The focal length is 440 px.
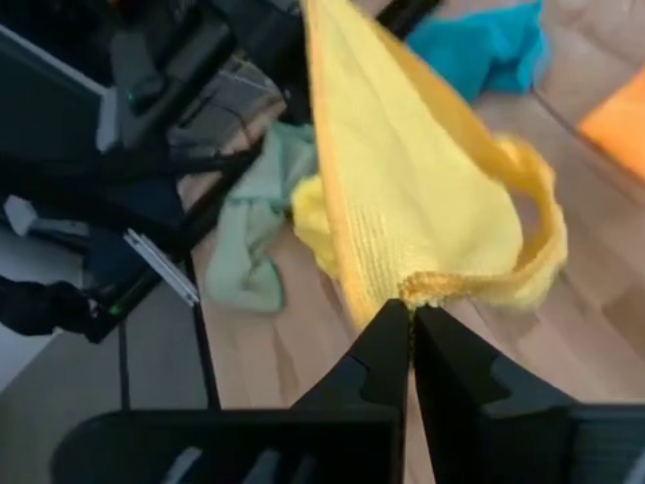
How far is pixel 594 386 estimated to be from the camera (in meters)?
0.324

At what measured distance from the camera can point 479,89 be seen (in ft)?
1.537

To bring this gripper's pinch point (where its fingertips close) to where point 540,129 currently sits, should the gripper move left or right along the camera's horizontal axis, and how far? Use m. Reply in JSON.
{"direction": "right", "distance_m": 0.208}

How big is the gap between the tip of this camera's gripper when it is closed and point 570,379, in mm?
309

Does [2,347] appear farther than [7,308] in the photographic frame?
Yes

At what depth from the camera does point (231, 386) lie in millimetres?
599

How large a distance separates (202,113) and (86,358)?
7.669 ft

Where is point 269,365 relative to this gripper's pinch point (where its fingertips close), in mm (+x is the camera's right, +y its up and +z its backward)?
(-89, -139, -462)

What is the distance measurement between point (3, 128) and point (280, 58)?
54.89 inches

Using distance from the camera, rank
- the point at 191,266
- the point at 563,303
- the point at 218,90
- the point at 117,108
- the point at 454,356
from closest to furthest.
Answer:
1. the point at 454,356
2. the point at 563,303
3. the point at 191,266
4. the point at 218,90
5. the point at 117,108

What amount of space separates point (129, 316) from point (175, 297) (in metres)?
0.142

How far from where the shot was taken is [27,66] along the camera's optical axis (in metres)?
1.627

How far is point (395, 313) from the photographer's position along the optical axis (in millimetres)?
92

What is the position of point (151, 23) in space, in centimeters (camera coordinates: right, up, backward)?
(-40.8, 52.6, -109.4)

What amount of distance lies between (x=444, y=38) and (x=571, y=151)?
0.207m

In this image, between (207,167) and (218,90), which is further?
(218,90)

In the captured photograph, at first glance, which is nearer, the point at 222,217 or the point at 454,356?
the point at 454,356

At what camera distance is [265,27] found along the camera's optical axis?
0.565m

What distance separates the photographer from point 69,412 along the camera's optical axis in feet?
8.641

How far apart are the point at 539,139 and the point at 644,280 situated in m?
0.179

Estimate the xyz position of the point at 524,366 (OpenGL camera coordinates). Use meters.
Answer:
(0.179, -0.110, -0.365)

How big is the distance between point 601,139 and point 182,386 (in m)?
0.625

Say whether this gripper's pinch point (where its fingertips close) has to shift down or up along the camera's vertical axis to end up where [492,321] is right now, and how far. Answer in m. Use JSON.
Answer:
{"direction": "down", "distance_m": 0.057}

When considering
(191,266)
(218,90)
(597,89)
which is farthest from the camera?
(218,90)

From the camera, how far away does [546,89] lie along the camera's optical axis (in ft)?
1.468

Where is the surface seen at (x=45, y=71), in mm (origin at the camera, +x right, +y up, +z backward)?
(-974, 602, -1648)

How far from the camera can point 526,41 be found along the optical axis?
45.4 cm
